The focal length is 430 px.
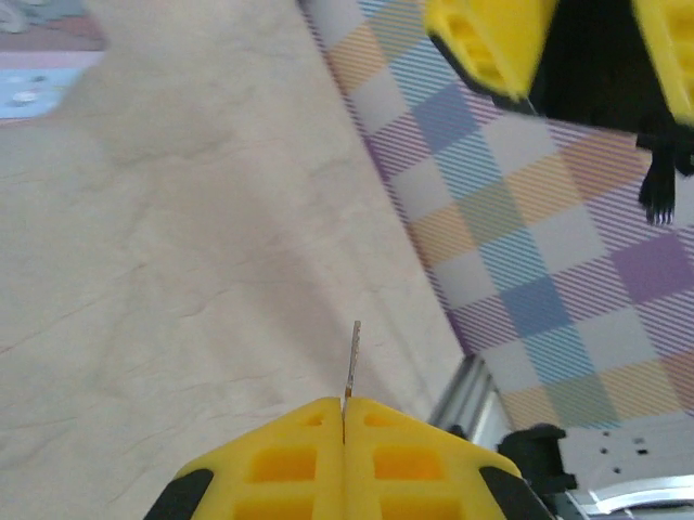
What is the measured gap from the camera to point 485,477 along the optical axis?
61 millimetres

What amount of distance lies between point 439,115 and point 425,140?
4.6 centimetres

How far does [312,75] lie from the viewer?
0.65m

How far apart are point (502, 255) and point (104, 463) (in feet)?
2.10

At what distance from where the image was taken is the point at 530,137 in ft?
2.16

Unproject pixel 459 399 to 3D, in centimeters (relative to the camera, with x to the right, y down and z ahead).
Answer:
(17.4, 20.3, 62.5)

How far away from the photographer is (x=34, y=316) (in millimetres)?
233

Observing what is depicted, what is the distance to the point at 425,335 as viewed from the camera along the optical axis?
617 mm

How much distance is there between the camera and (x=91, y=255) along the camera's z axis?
0.894 feet

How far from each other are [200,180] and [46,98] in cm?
13.2

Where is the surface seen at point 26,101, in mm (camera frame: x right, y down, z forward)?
(-186, -95, 250)

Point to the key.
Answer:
[351,363]

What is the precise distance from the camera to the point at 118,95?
1.113ft

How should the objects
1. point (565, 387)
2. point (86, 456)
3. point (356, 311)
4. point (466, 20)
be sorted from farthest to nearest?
point (565, 387) > point (356, 311) > point (86, 456) > point (466, 20)

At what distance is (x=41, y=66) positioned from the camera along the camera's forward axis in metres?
0.23

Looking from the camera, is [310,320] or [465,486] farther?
[310,320]

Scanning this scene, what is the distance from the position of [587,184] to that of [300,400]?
1.779ft

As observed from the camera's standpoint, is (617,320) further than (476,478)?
Yes
